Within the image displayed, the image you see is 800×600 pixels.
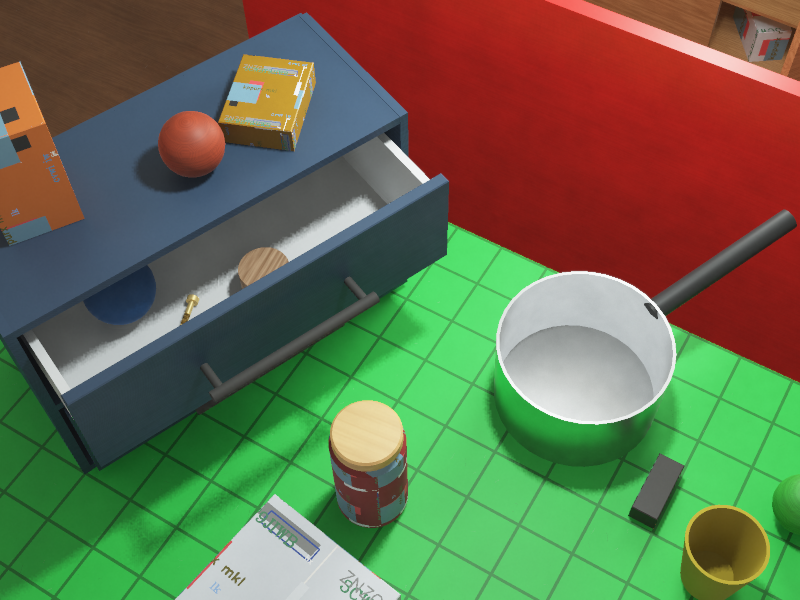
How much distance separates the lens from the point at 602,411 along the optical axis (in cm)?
112.5

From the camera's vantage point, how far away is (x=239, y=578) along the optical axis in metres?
0.978

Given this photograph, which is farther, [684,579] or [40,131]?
[684,579]

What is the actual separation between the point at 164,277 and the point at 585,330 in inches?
17.24

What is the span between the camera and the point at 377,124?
39.67 inches

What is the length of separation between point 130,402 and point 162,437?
0.700 feet

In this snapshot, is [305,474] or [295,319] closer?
[295,319]

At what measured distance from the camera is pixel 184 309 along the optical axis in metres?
1.045

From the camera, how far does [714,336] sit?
150.3cm

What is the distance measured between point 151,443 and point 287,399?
14.2 centimetres

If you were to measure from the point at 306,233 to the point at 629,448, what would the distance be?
37.9cm

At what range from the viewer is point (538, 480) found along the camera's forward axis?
3.573 feet

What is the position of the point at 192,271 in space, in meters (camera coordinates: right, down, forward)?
(-0.198, -0.027, 1.069)

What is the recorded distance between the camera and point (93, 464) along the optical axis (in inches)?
43.29

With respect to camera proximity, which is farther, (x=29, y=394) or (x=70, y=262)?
(x=29, y=394)

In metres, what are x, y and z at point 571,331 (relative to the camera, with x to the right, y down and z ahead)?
(0.181, 0.033, 1.178)

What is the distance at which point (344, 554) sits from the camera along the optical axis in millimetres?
988
